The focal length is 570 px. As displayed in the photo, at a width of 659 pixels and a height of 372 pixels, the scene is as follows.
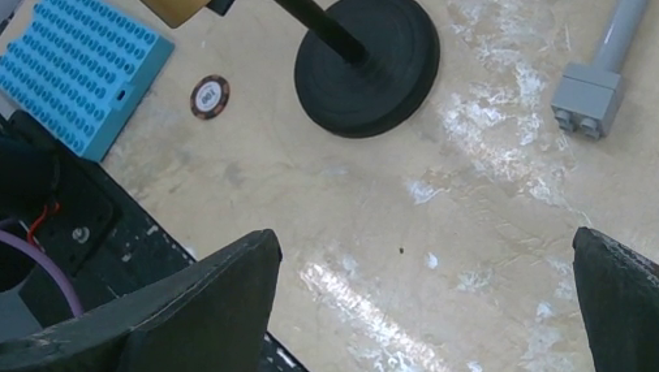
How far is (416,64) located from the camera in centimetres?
38.5

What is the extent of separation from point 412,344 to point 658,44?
0.789 feet

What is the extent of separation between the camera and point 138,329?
8.7 cm

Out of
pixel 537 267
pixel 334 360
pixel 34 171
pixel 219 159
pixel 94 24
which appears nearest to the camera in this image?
pixel 537 267

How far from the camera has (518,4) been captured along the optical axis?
0.371 meters

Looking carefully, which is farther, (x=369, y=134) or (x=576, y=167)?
(x=369, y=134)

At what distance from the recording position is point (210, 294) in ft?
0.356

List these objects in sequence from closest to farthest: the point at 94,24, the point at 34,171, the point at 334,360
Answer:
the point at 334,360 → the point at 34,171 → the point at 94,24

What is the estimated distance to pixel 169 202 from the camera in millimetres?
494

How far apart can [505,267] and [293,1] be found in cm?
20.2

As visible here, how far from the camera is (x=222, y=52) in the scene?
0.508 metres

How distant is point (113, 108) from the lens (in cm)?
53.1

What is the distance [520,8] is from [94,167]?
395mm

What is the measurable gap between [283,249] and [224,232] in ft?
0.191

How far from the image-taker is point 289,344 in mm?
400

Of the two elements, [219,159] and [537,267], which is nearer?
[537,267]

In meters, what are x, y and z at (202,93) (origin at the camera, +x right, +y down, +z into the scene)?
(-0.105, -0.080, 0.505)

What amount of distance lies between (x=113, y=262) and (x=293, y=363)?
19.5 centimetres

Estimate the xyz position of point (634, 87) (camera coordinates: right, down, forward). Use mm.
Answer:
(185, -60, 317)

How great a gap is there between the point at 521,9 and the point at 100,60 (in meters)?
0.385

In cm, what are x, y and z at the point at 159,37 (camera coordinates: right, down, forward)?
(-14.7, -13.2, 52.7)

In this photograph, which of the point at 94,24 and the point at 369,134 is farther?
the point at 94,24

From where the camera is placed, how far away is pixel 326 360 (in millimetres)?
382
